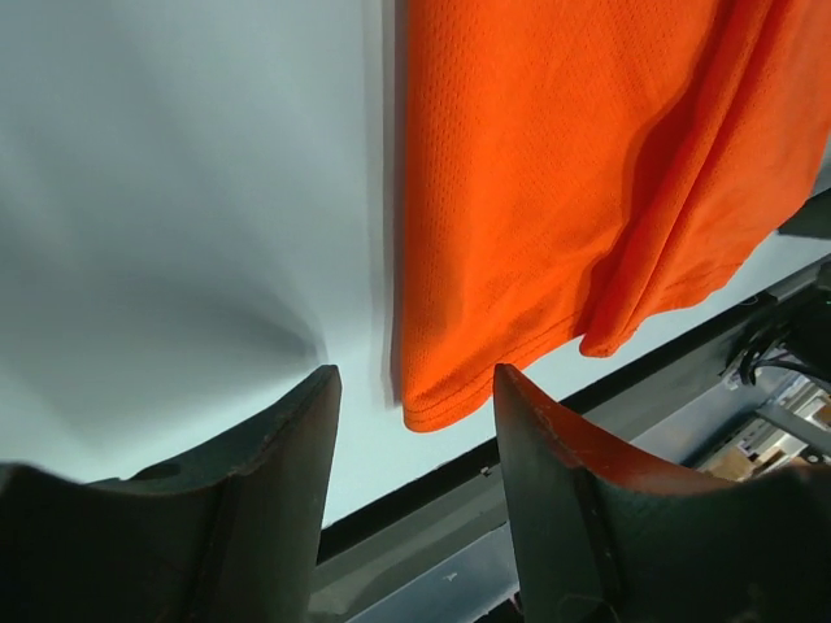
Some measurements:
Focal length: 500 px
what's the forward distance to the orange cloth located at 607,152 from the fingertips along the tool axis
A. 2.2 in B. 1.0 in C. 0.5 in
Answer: A.
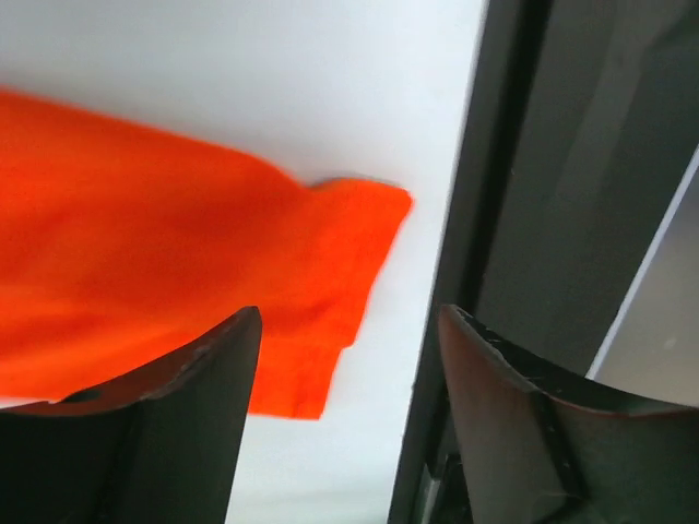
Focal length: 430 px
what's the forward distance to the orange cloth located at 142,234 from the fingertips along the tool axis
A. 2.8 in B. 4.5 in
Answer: A.
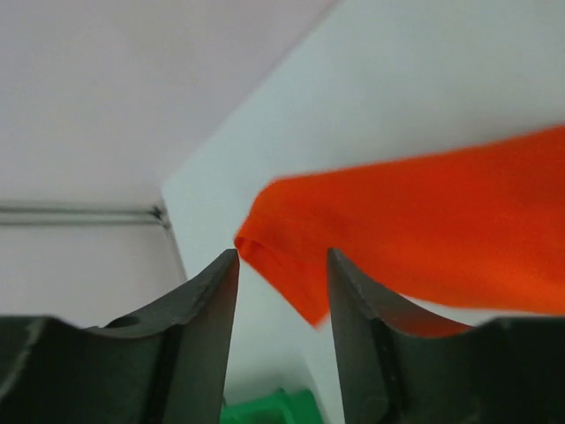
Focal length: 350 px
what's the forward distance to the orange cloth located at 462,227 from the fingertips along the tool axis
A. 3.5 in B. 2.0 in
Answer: A.
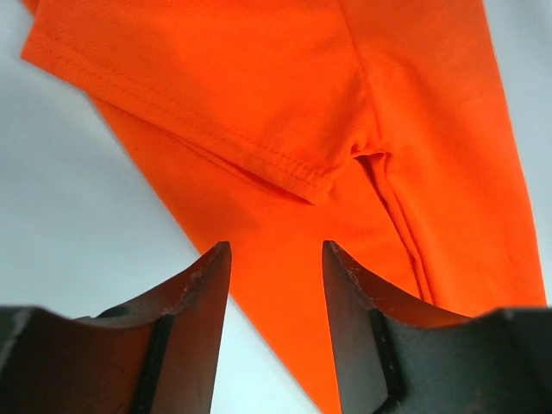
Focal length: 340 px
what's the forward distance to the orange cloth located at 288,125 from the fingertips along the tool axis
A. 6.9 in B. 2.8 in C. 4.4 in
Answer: B.
